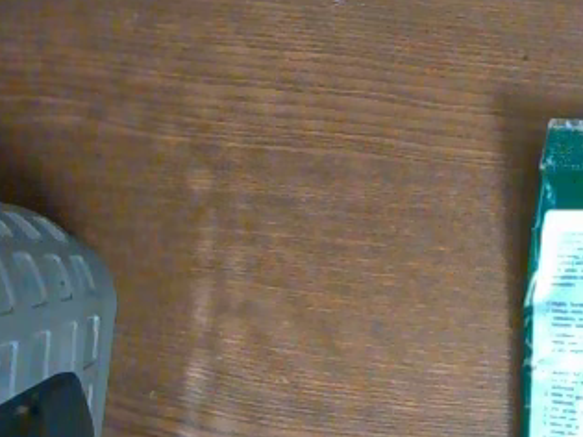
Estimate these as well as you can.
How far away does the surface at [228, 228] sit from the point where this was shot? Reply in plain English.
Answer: The surface at [228, 228] appears at a camera distance of 32.6 cm.
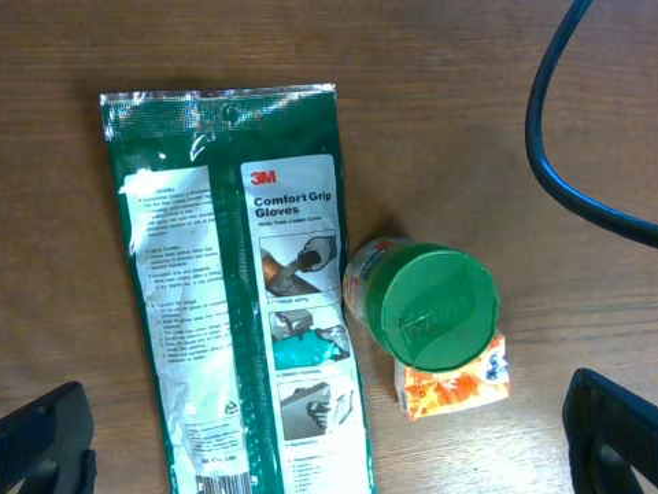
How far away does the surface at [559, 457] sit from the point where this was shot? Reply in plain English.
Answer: The surface at [559, 457] appears at a camera distance of 8.7 cm.
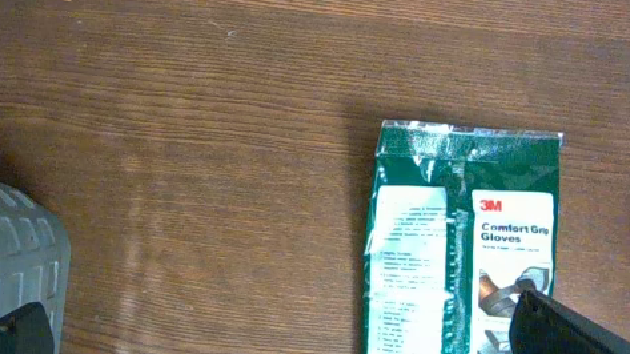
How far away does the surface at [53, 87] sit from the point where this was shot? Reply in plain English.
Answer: The surface at [53, 87] appears at a camera distance of 30.2 cm.
